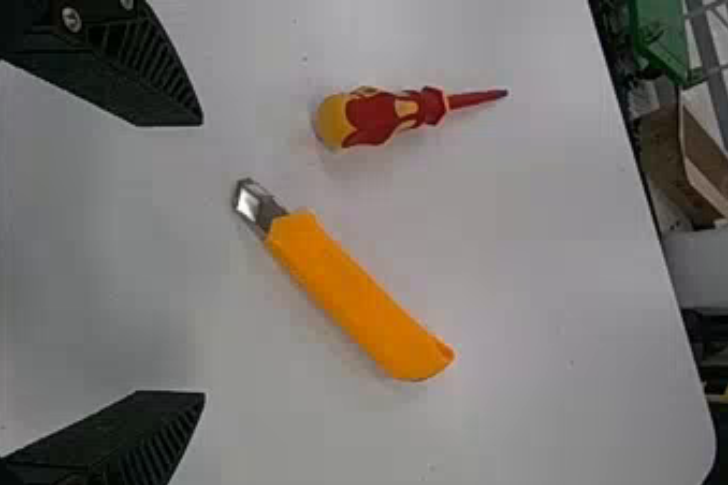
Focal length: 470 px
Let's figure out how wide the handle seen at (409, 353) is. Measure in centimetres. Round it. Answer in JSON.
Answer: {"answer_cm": 3}
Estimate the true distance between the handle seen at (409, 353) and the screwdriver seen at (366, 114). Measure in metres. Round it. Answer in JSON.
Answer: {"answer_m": 0.13}
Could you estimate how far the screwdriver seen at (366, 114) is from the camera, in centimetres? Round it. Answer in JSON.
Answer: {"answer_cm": 25}
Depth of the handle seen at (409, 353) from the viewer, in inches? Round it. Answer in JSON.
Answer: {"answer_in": 10}
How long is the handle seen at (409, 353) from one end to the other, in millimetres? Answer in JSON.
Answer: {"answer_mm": 119}
